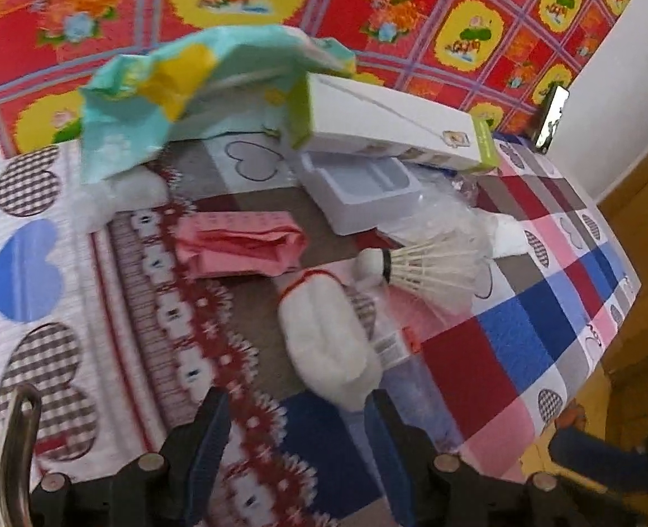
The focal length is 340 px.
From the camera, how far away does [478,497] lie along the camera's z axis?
57 millimetres

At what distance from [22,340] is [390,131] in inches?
11.56

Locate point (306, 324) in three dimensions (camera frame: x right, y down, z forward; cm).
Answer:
(-1.0, 3.4, 19.0)

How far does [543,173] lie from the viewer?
53.4 centimetres

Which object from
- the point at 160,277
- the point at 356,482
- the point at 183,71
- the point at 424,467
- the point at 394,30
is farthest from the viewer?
the point at 394,30

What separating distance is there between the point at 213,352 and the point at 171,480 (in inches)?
5.05

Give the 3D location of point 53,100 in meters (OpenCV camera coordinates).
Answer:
(-0.222, -0.151, 0.201)

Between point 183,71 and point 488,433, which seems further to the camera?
point 488,433

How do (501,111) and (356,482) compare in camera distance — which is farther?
(501,111)

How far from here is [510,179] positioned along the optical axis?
448 millimetres

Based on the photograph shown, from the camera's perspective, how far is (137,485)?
0.056m

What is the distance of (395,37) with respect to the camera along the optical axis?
32.0 centimetres

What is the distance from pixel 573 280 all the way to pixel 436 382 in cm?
30.5

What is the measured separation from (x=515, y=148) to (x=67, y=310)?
26.63 inches

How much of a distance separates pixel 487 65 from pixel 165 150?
0.449m

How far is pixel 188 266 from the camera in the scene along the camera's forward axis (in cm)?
21.3

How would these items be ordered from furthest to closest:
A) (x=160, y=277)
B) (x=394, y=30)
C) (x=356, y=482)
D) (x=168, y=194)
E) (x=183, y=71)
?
(x=394, y=30), (x=168, y=194), (x=160, y=277), (x=356, y=482), (x=183, y=71)

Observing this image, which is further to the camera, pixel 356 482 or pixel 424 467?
pixel 356 482

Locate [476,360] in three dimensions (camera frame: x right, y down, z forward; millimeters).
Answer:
(122, 73, 245)

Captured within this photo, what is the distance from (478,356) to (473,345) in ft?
0.033

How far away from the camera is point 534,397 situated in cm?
24.3

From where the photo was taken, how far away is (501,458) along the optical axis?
7.94 inches

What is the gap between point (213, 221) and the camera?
214 millimetres
